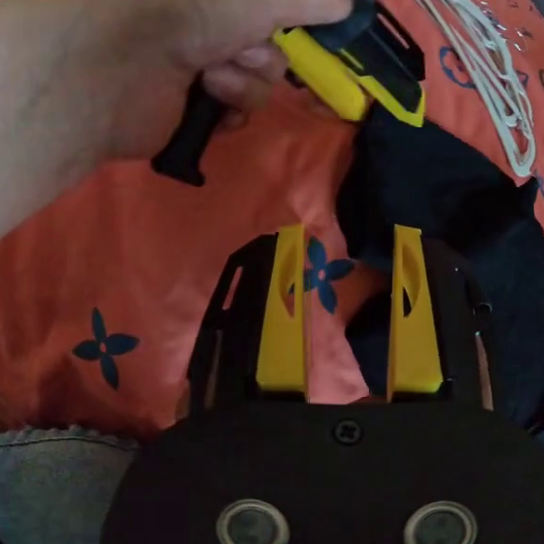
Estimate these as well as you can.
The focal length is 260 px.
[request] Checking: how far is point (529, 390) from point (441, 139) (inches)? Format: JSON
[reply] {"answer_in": 12.8}
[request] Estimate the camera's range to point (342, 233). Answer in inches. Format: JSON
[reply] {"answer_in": 7.9}
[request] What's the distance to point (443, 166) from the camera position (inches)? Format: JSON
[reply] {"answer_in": 7.8}
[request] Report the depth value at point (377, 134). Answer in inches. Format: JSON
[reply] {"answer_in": 7.7}
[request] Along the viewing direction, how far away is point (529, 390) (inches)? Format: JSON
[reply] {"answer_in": 8.1}
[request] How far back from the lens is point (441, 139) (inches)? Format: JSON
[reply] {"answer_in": 7.8}
